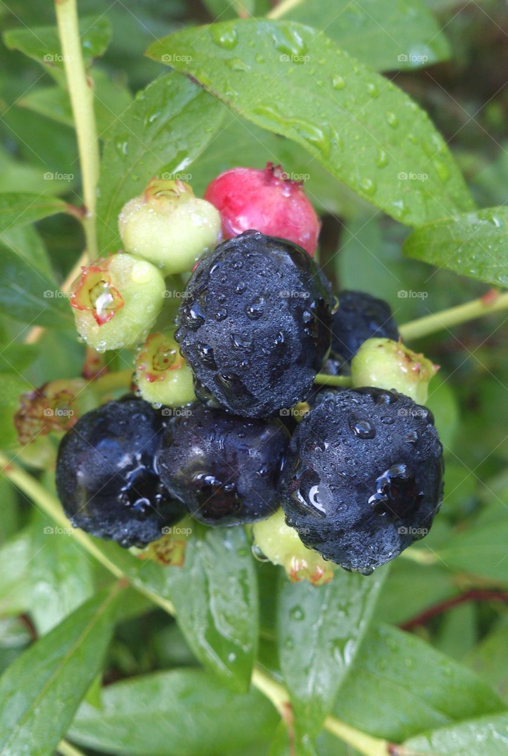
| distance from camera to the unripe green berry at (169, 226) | 0.070 m |
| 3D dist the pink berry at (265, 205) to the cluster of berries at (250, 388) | 0.017 m |
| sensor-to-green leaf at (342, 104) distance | 0.077 m |
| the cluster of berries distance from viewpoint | 0.066 m |
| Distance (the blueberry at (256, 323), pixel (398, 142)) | 0.029 m |
